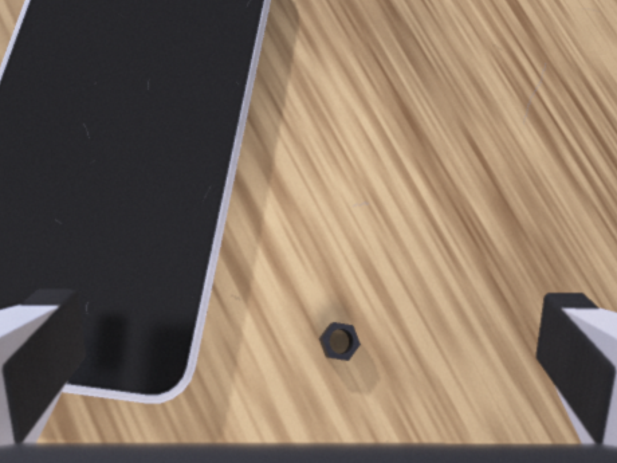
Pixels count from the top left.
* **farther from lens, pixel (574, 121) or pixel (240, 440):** pixel (574, 121)
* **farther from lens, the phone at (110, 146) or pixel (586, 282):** pixel (586, 282)
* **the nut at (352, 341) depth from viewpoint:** 6 inches
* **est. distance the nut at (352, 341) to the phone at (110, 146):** 3 inches
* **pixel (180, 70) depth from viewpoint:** 6 inches
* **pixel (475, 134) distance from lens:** 7 inches
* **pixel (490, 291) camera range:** 7 inches
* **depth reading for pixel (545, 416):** 6 inches
